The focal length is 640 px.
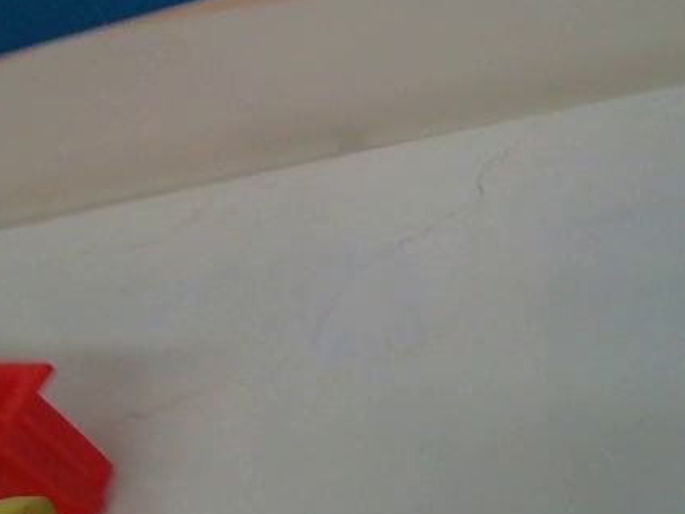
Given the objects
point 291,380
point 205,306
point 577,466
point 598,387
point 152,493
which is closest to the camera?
point 577,466

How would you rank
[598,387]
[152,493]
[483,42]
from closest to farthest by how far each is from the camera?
[598,387] → [152,493] → [483,42]

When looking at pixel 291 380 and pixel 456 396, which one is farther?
pixel 291 380

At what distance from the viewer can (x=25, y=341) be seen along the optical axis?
0.441 m

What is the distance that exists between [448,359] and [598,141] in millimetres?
196

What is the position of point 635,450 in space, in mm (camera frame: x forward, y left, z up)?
(253, -122, -80)

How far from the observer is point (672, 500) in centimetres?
23.3

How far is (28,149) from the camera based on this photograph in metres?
0.565

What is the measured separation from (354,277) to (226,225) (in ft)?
0.425

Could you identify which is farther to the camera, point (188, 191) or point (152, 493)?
point (188, 191)

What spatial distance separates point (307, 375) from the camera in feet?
1.110

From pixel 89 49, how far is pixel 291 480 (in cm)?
37.3

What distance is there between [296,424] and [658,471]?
16.7 centimetres

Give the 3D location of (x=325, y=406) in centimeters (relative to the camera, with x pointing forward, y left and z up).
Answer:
(32.0, 0.9, -7.6)

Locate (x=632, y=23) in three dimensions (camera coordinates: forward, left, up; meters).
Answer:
(0.432, -0.196, 0.157)

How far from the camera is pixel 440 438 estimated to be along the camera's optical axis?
28.5cm

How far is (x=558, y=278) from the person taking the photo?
33.7 centimetres

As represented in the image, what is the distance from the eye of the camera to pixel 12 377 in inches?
11.10

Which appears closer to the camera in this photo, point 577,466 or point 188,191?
point 577,466

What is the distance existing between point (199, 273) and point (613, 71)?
0.324 meters

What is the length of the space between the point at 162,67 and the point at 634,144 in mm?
345

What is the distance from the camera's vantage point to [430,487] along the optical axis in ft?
0.880

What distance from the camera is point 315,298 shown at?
383 millimetres
